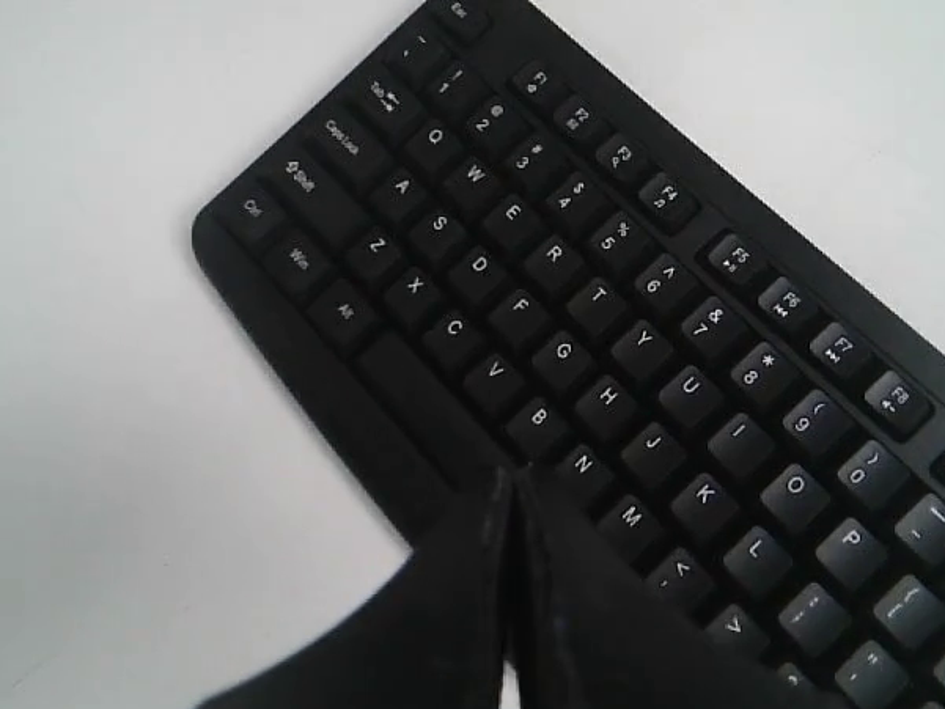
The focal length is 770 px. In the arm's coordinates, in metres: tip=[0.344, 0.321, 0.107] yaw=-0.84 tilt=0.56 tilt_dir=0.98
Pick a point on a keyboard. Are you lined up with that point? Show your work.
Keyboard: pixel (488, 266)
Spot straight below the gripper: (552, 529)
Gap right in the picture ≈ -0.021 m
Gap up in the picture ≈ 0.077 m
Picture right, in the arm's axes = (cos(yaw), sin(yaw)) = (cos(-0.84), sin(-0.84)) = (0.667, -0.745)
Picture up, in the arm's axes = (-sin(yaw), cos(yaw)) = (0.745, 0.667)
Move = gap right × picture right + gap up × picture up = -0.021 × (0.667, -0.745) + 0.077 × (0.745, 0.667) = (0.043, 0.067) m
Target = tip + move = (0.344, 0.321) + (0.043, 0.067) = (0.387, 0.388) m
Distance to move = √(0.043² + 0.067²) = 0.080 m
Lined up (within 0.02 m)? 0.080 ≥ 0.02, so no
